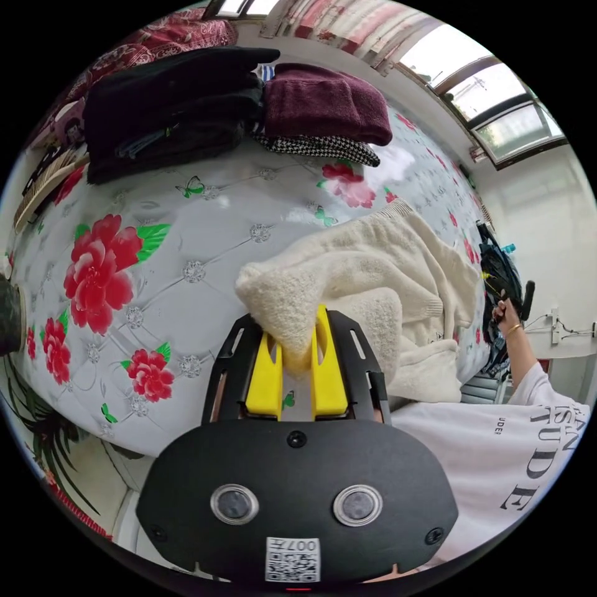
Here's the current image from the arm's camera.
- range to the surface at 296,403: 244 millimetres
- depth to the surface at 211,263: 227 millimetres
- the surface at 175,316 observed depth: 204 millimetres
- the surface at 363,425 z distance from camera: 49 millimetres
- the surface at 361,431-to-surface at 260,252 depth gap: 205 millimetres
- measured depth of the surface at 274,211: 267 millimetres
